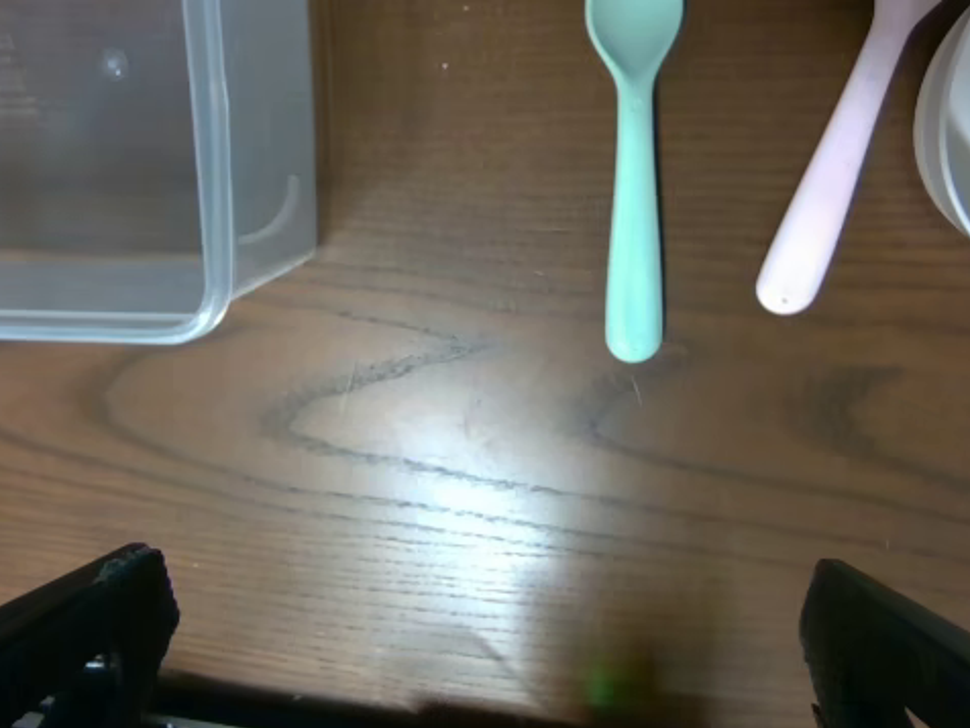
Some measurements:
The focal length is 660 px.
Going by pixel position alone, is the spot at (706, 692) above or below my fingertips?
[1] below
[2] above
1
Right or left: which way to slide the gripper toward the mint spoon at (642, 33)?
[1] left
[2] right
2
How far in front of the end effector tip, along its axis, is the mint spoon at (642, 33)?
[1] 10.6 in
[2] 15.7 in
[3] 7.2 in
3
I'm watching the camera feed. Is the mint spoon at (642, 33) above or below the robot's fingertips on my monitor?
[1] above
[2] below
1
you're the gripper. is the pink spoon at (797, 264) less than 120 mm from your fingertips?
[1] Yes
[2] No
2
